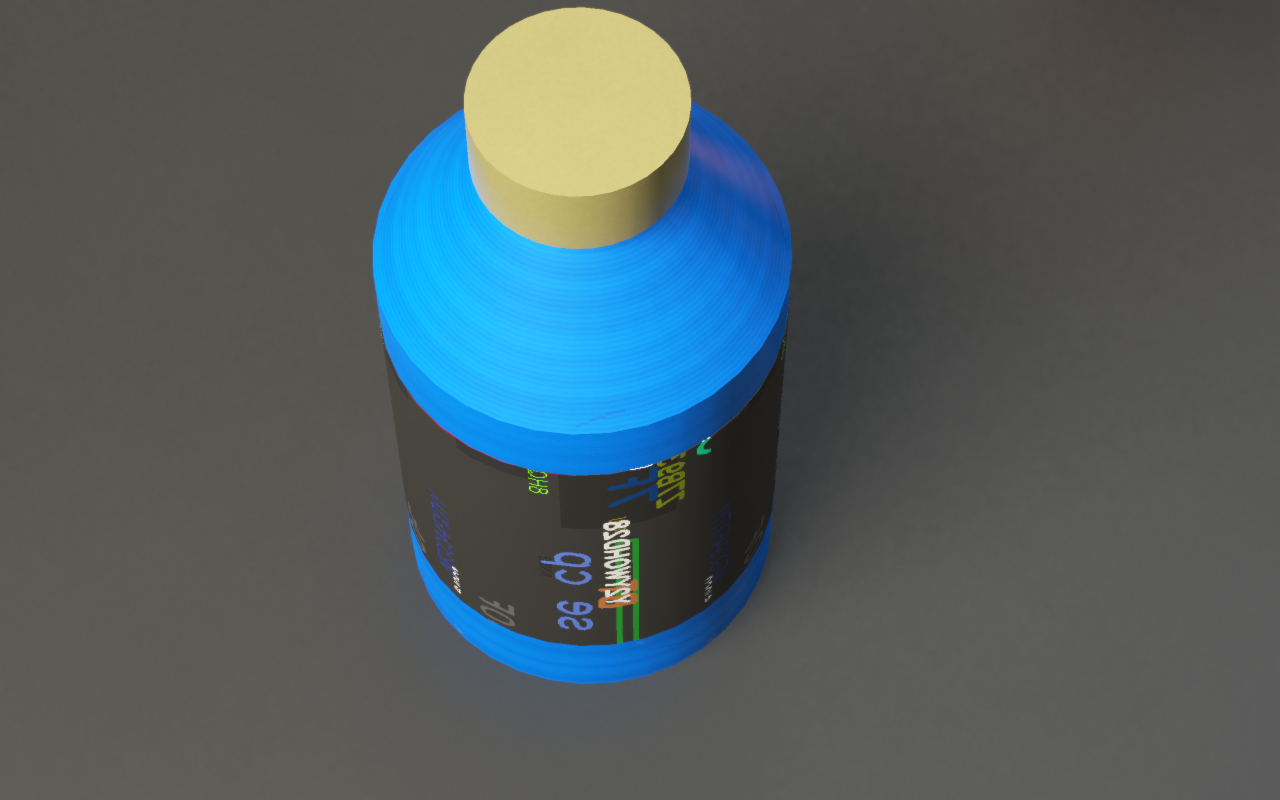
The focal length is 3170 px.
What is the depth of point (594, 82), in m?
0.42
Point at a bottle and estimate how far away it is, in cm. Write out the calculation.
Position in the image: (585, 353)
Endpoints: (383, 346), (785, 346)
Size in the image = 785 - 383 = 402 px
True size ~ 5.7 cm
Distance from the camera = focal length * true size / size in the image = 3170 * 5.7 / 402 = 44.9 cm
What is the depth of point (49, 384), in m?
0.54
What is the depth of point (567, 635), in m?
0.49
